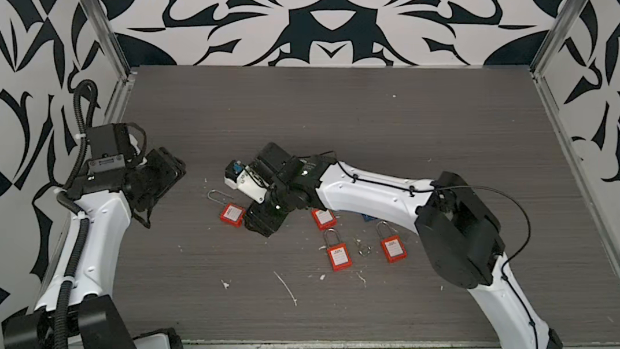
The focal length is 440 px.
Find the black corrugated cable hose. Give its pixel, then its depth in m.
(65, 199), 0.601 m
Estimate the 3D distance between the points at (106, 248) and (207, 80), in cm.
80.2
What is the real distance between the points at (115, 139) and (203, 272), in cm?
36.3
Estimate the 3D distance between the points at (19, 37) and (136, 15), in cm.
32.7
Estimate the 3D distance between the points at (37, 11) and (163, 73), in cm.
38.2
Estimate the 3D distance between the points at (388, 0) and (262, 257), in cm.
70.1
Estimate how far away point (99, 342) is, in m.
0.410
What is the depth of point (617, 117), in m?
0.964
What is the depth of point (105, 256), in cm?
49.7
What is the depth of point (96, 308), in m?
0.417
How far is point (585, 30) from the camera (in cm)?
109.2
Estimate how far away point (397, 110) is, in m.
1.185
